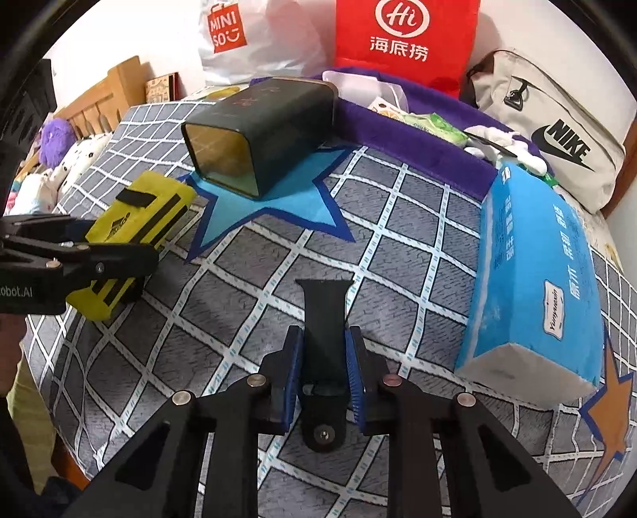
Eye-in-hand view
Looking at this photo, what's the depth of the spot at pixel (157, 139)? Around 23.9 cm
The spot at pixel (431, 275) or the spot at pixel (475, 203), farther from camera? The spot at pixel (475, 203)
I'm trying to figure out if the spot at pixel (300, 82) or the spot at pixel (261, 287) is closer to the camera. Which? The spot at pixel (261, 287)
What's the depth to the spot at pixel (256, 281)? Around 13.9 cm
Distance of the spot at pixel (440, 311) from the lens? Around 13.6 cm
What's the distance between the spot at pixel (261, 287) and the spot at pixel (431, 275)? Around 10.6 cm
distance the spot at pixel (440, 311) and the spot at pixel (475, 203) Around 12.1 cm
